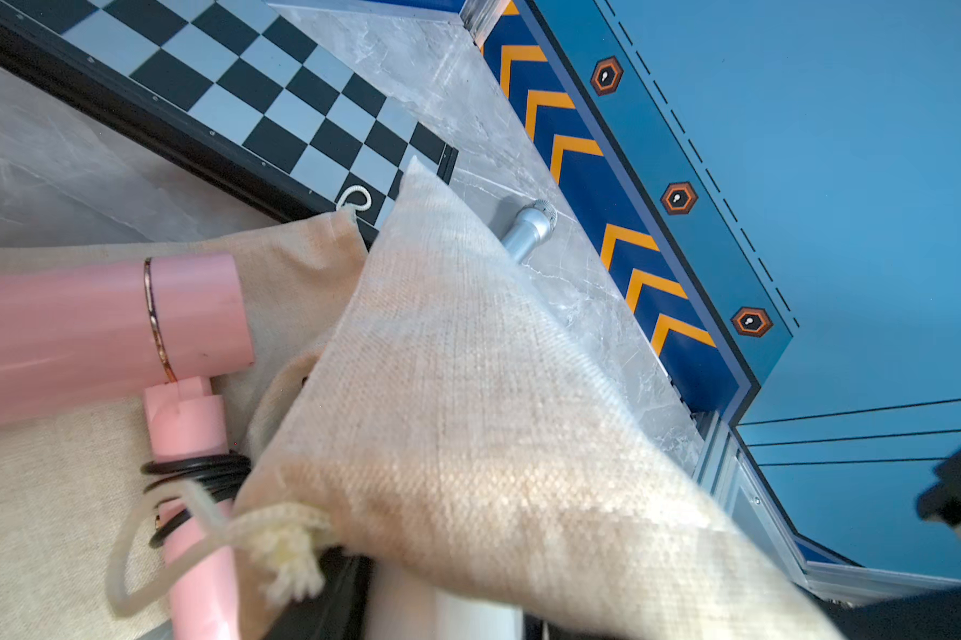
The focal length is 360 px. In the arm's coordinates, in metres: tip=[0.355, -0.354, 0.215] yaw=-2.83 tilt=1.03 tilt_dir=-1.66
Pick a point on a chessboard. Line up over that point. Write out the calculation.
Chessboard: at (267, 95)
Going straight down, the gripper lands at: (302, 511)
Gap right in the image ≈ -0.084 m
Gap up in the image ≈ 0.280 m
Image right, in the arm's axes = (cos(yaw), sin(yaw)) = (cos(-2.83), sin(-2.83)) = (-0.952, -0.307)
Image up, in the arm's axes = (-sin(yaw), cos(yaw)) = (0.307, -0.952)
Move = gap right × image right + gap up × image up = -0.084 × (-0.952, -0.307) + 0.280 × (0.307, -0.952) = (0.166, -0.241) m
Target = tip + move = (0.355, -0.354) + (0.166, -0.241) = (0.521, -0.595) m
Distance to move = √(0.166² + (-0.241)²) = 0.293 m
Already lined up (within 0.02 m)? 0.293 ≥ 0.02, so no
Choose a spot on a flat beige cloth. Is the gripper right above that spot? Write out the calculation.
Flat beige cloth: at (37, 503)
Going straight down, the gripper lands at: (302, 511)
Gap right in the image ≈ -0.128 m
Gap up in the image ≈ 0.005 m
Image right, in the arm's axes = (cos(yaw), sin(yaw)) = (cos(-2.83), sin(-2.83)) = (-0.952, -0.307)
Image up, in the arm's axes = (-sin(yaw), cos(yaw)) = (0.307, -0.952)
Move = gap right × image right + gap up × image up = -0.128 × (-0.952, -0.307) + 0.005 × (0.307, -0.952) = (0.123, 0.035) m
Target = tip + move = (0.355, -0.354) + (0.123, 0.035) = (0.478, -0.319) m
Distance to move = √(0.123² + 0.035²) = 0.128 m
Lined up (within 0.02 m)? 0.128 ≥ 0.02, so no
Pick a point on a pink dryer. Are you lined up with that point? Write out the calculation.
Pink dryer: at (94, 336)
Going straight down, the gripper lands at: (302, 511)
Gap right in the image ≈ -0.116 m
Gap up in the image ≈ 0.069 m
Image right, in the arm's axes = (cos(yaw), sin(yaw)) = (cos(-2.83), sin(-2.83)) = (-0.952, -0.307)
Image up, in the arm's axes = (-sin(yaw), cos(yaw)) = (0.307, -0.952)
Move = gap right × image right + gap up × image up = -0.116 × (-0.952, -0.307) + 0.069 × (0.307, -0.952) = (0.132, -0.030) m
Target = tip + move = (0.355, -0.354) + (0.132, -0.030) = (0.487, -0.384) m
Distance to move = √(0.132² + (-0.030)²) = 0.135 m
Lined up (within 0.02 m)? 0.135 ≥ 0.02, so no
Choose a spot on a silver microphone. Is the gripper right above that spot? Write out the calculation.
Silver microphone: at (530, 225)
Going straight down, the gripper lands at: (302, 511)
Gap right in the image ≈ 0.194 m
Gap up in the image ≈ 0.277 m
Image right, in the arm's axes = (cos(yaw), sin(yaw)) = (cos(-2.83), sin(-2.83)) = (-0.952, -0.307)
Image up, in the arm's axes = (-sin(yaw), cos(yaw)) = (0.307, -0.952)
Move = gap right × image right + gap up × image up = 0.194 × (-0.952, -0.307) + 0.277 × (0.307, -0.952) = (-0.100, -0.323) m
Target = tip + move = (0.355, -0.354) + (-0.100, -0.323) = (0.255, -0.677) m
Distance to move = √((-0.100)² + (-0.323)²) = 0.338 m
Lined up (within 0.02 m)? 0.338 ≥ 0.02, so no
